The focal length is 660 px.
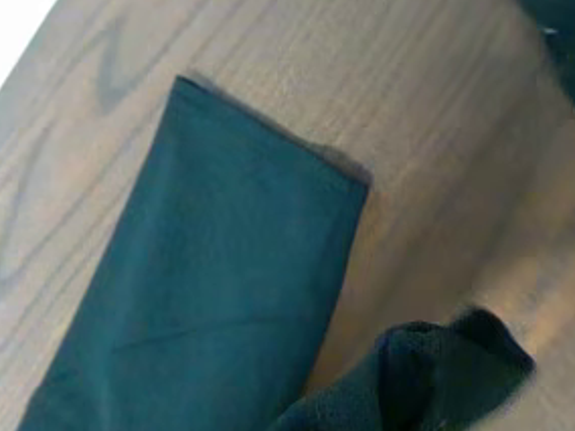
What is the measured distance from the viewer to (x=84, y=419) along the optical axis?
1.115ft

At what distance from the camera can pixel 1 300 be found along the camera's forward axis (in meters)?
0.405

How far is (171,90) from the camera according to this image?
344mm

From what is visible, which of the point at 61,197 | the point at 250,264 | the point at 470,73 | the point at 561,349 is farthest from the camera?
the point at 61,197

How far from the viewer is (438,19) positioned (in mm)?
254

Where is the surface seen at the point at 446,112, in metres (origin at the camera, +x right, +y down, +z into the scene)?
(0.061, -0.039, 0.245)

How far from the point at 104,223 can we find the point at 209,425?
126 millimetres

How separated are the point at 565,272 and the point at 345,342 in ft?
0.297

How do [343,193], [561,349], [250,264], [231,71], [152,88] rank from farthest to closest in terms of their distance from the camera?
[152,88] → [231,71] → [250,264] → [343,193] → [561,349]

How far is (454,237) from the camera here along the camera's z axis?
23.4 centimetres

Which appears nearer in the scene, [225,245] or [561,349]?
[561,349]

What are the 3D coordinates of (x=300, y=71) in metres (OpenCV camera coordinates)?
(0.007, -0.063, 0.294)

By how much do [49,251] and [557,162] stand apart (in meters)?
0.281

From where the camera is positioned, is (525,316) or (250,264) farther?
(250,264)

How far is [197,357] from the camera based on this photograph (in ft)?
0.988

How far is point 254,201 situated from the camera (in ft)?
0.976

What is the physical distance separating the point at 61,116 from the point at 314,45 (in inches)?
6.91

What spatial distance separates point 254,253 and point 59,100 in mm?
179

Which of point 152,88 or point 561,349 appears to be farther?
point 152,88

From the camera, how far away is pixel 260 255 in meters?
0.289

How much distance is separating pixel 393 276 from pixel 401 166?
4.3cm

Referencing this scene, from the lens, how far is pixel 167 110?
34.3 centimetres

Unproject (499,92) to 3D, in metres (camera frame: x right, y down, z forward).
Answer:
(0.078, -0.045, 0.232)
